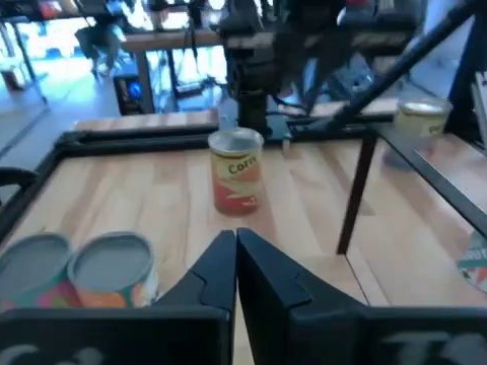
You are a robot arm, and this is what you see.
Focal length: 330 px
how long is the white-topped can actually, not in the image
0.111 m.

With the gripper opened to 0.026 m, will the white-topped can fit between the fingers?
Nope.

